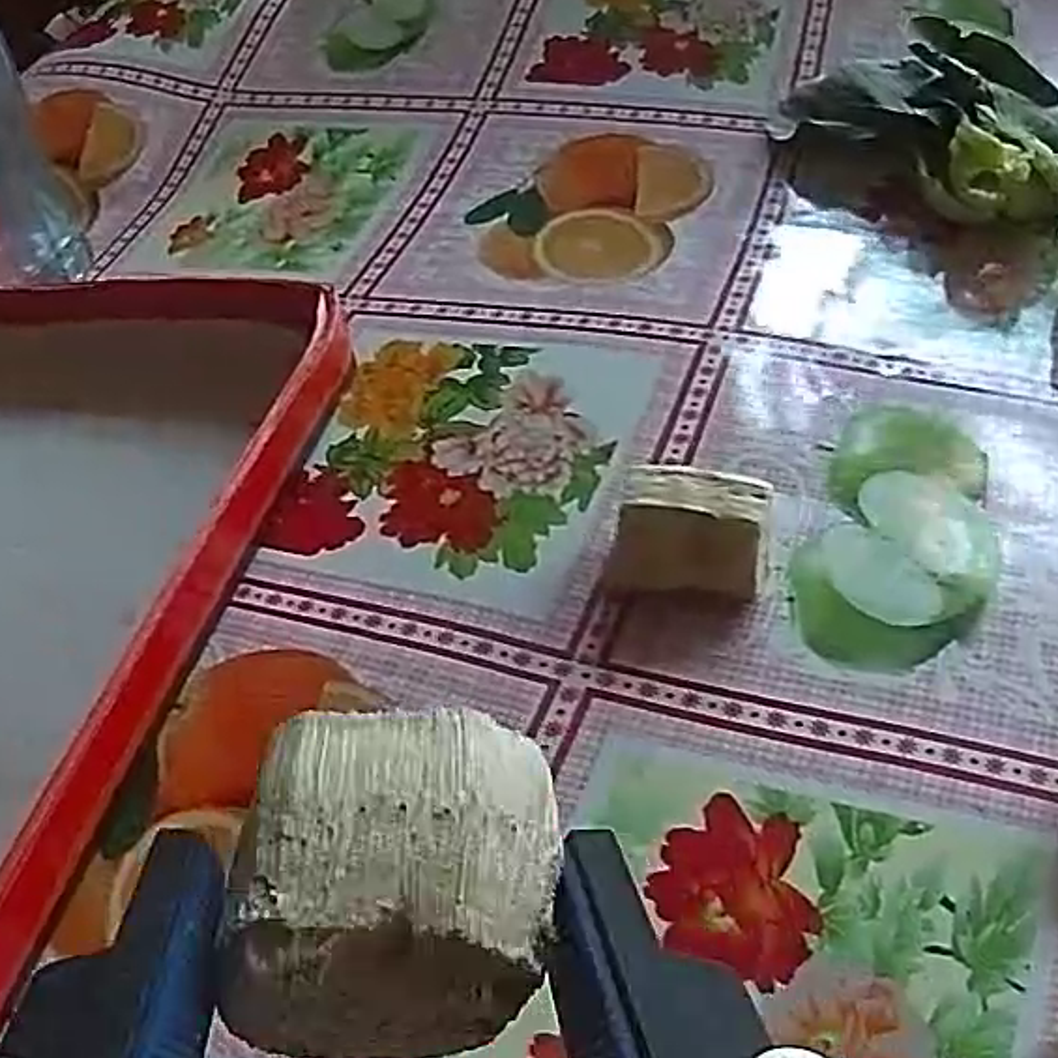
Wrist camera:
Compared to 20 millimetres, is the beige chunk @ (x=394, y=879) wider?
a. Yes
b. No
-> a.
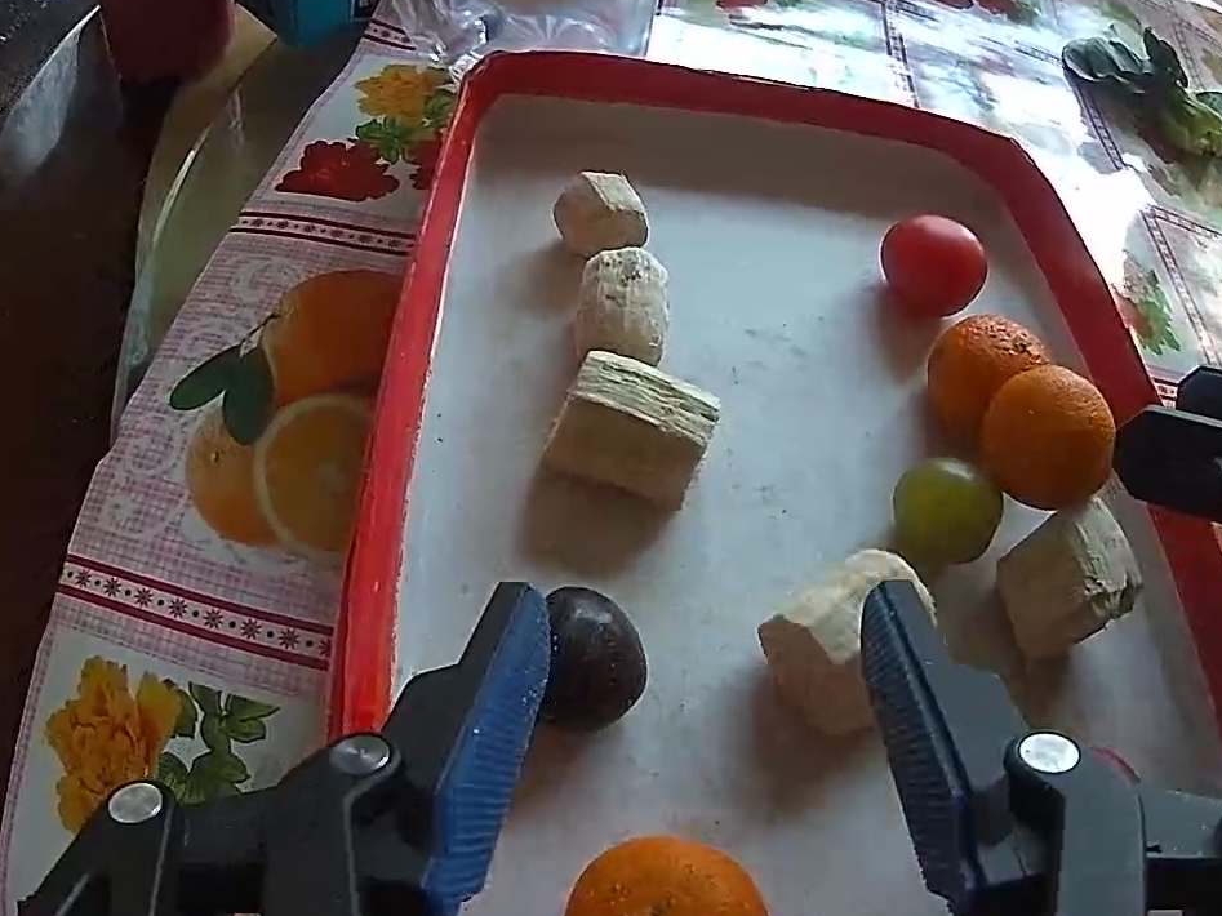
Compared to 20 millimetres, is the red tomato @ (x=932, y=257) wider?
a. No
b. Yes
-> b.
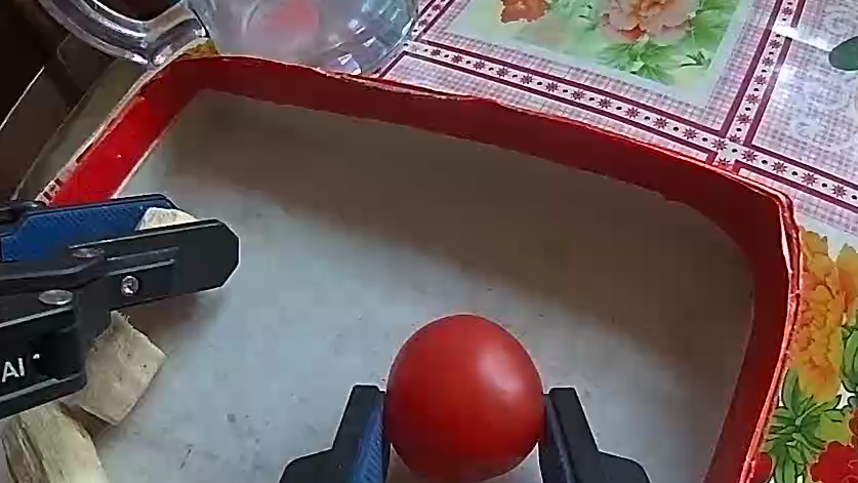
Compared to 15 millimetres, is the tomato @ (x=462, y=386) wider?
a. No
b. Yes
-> b.
